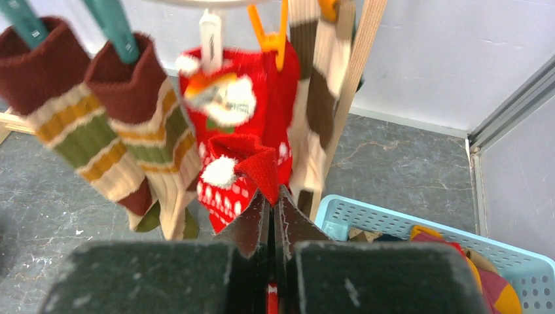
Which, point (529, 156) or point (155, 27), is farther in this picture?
point (155, 27)

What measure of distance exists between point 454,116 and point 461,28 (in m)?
0.18

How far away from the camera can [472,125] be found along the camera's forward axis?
53.5 centimetres

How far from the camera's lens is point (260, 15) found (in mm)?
464

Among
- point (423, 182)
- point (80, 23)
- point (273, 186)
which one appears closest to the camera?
point (273, 186)

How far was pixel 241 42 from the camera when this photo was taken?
51.9 cm

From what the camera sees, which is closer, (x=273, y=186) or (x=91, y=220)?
(x=273, y=186)

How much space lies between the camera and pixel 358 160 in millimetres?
505

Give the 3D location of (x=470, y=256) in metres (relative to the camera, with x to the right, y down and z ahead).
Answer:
(0.261, 0.132, 0.376)

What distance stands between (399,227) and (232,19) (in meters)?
0.43

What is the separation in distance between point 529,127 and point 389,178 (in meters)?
0.22

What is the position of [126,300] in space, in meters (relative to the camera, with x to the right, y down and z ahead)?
(-0.016, 0.015, 0.030)

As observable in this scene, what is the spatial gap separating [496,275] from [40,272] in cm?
63.1

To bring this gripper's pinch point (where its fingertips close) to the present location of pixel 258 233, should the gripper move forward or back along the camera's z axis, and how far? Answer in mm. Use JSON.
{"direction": "back", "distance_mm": 66}

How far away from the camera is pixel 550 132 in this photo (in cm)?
39.9

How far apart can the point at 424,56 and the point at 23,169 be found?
70.6cm

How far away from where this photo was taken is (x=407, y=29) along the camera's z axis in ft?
1.38

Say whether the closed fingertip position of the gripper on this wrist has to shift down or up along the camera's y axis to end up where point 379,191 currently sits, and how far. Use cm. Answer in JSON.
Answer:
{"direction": "down", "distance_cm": 3.9}

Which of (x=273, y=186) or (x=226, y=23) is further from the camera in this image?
(x=226, y=23)

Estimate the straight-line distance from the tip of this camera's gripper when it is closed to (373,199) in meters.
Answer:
0.36

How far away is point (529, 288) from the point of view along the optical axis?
0.36 m

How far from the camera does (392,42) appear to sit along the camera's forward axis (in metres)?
0.44

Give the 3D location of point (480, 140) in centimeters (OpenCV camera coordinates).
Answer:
(38.6, -3.2, 53.1)

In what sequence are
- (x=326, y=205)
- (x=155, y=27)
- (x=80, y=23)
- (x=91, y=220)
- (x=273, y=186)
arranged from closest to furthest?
(x=273, y=186) < (x=326, y=205) < (x=91, y=220) < (x=155, y=27) < (x=80, y=23)

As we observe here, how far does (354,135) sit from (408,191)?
0.14 meters

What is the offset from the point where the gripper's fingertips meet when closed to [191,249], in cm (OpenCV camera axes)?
(-0.9, -0.6, -11.6)

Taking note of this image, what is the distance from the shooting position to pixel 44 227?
441mm
